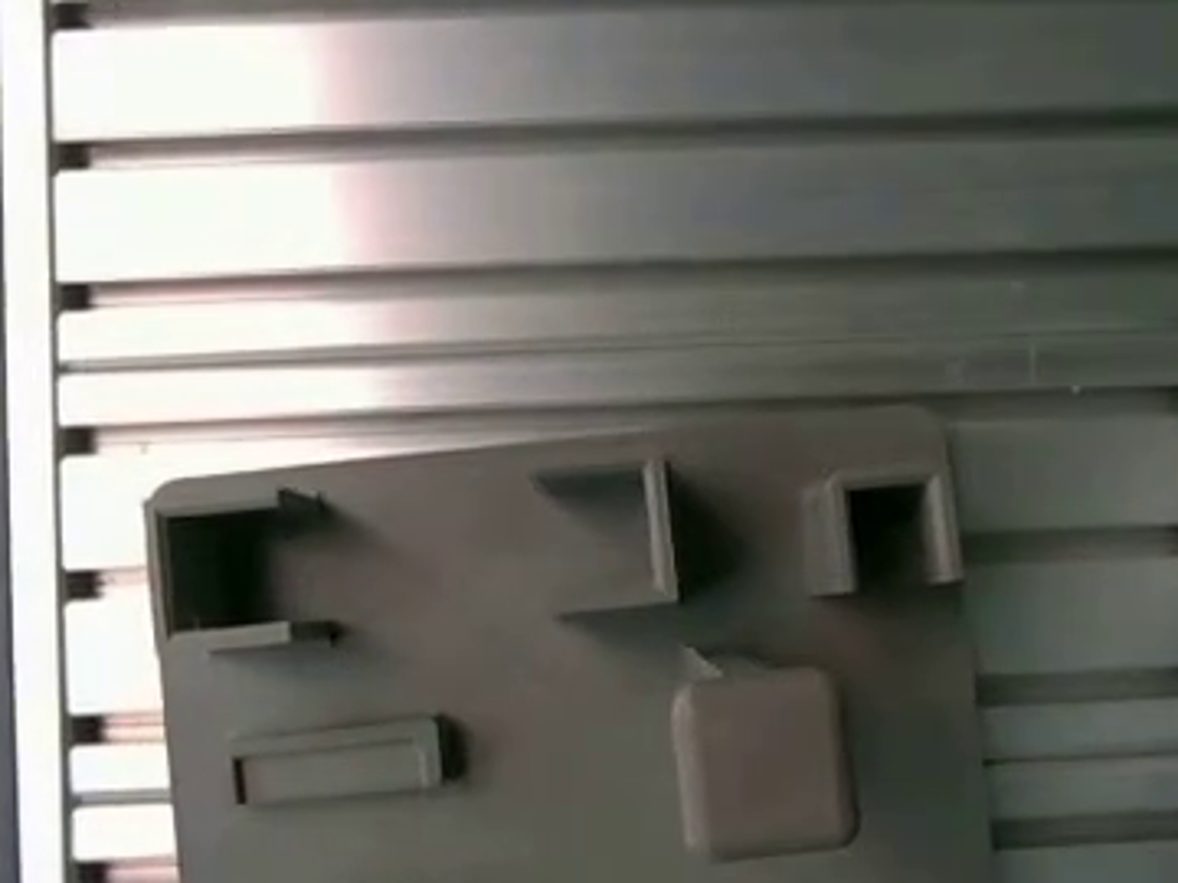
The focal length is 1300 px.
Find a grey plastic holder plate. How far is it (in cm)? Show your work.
Position in the image: (571, 730)
Edges: (181, 863), (978, 776)
Apparent size = √((978 - 181)² + (863 - 776)²) = 802 px
Real size ≈ 21.4 cm
Depth = focal length · real size / apparent size = 1300 · 21.4 / 802 = 34.7 cm
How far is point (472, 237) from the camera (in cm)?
35.7
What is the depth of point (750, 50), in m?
0.361
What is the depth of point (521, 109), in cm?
35.8
